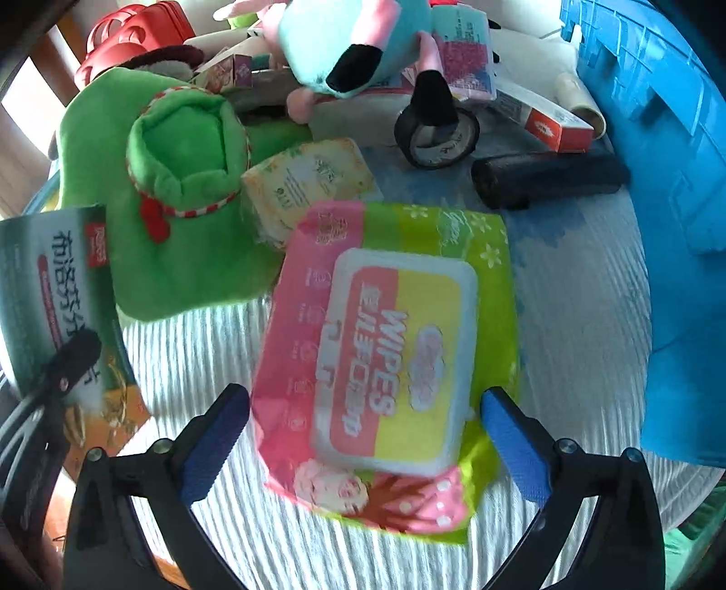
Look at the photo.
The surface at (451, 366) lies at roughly 10.6 centimeters from the camera.
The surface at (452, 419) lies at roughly 10.1 centimeters from the camera.
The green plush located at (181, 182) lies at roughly 12.7 centimeters from the camera.
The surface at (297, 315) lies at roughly 11.9 centimeters from the camera.
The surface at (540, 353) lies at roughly 13.7 centimeters from the camera.
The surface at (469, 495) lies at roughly 9.2 centimeters from the camera.
